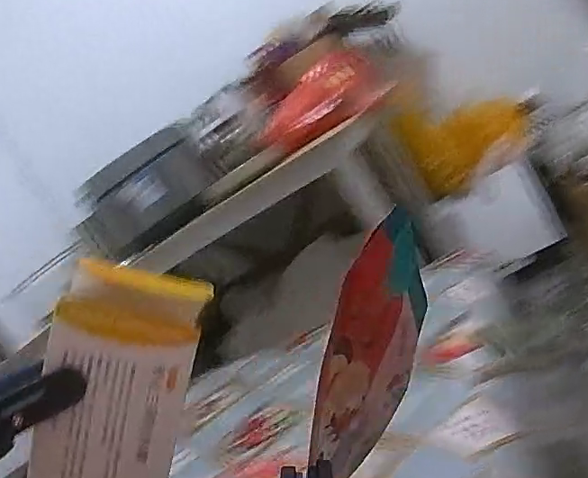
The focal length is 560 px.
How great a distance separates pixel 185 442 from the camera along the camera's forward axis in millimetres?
790

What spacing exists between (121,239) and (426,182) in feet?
3.49

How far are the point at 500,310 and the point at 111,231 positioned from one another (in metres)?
0.82

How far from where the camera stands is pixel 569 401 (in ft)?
3.47

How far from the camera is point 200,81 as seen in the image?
2.33 metres

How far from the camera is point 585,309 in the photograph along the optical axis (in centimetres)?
132.9

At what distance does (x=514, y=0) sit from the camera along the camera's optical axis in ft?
6.30

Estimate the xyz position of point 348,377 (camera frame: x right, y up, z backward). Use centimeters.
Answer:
(1.2, -3.0, -12.0)

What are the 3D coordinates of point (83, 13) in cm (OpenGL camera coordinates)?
(-96.3, 109.7, -232.4)

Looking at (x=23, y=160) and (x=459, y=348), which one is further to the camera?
(x=23, y=160)

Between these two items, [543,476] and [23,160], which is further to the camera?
[23,160]

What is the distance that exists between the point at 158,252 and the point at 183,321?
0.82m

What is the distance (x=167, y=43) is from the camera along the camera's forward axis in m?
2.29

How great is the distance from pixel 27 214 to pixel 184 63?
41.07 inches

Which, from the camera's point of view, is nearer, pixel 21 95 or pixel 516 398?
pixel 516 398

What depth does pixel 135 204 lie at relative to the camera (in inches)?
43.79

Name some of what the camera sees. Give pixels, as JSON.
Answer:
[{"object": "red snack bag", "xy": [370, 367]}]

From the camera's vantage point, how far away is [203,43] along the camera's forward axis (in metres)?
2.26
